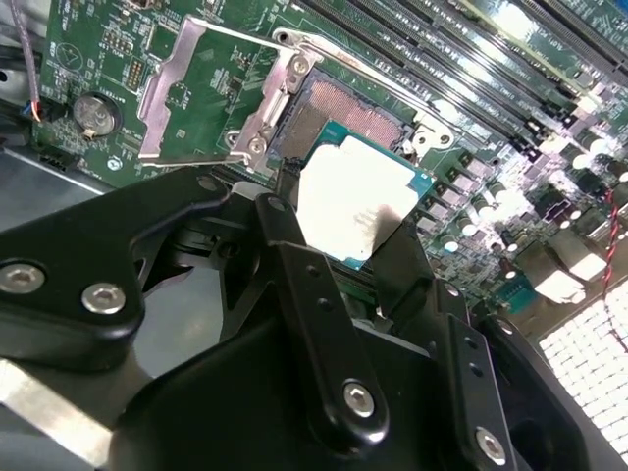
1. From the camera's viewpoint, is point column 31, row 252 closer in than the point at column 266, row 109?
Yep
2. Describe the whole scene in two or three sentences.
A black robotic gripper holds a computer processor with a shiny metal top near an open socket on a green motherboard. The socket's metal frame is swung open, and long dark memory slots run beside it. Other electronic parts and a twisted red wire are visible towards the right.
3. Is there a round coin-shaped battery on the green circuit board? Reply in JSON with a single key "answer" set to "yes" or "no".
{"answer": "yes"}
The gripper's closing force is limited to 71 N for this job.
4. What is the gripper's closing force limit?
71 N
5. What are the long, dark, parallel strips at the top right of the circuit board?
Memory slots
